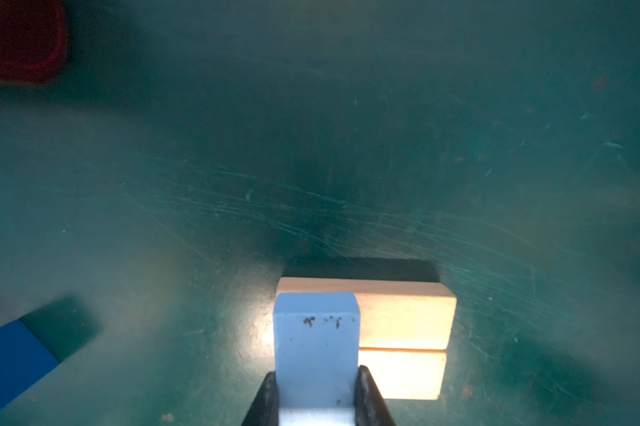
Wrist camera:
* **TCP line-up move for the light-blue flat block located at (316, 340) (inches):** right 0.1; up 0.9
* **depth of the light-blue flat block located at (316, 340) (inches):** 3.2
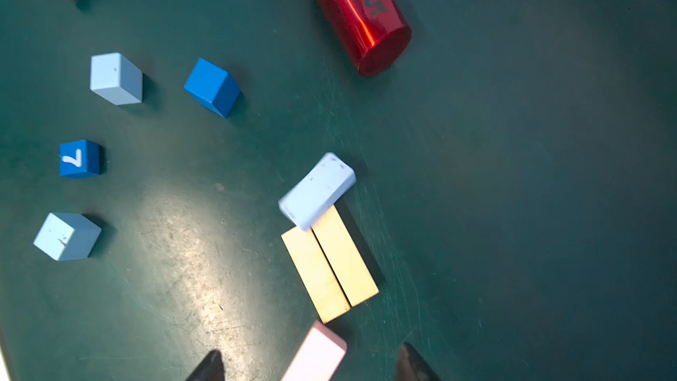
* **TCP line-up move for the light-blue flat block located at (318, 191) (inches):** right 0.6; up 0.1
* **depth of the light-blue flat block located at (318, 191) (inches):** 8.4
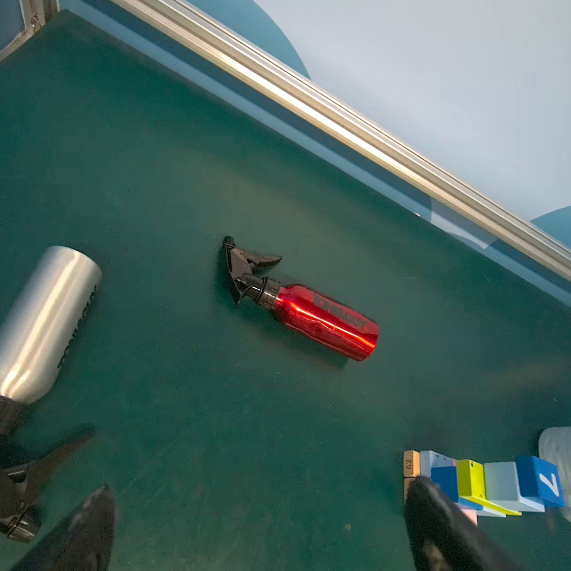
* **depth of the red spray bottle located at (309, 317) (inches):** 13.3
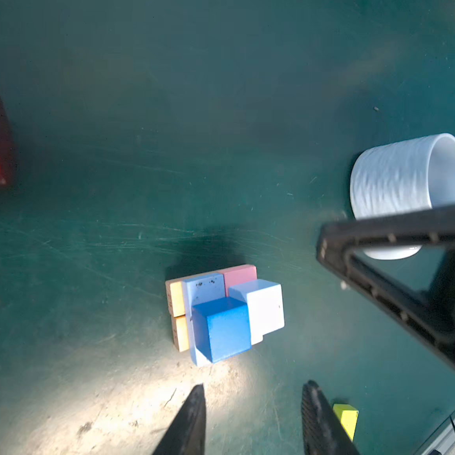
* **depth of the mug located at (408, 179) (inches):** 10.1
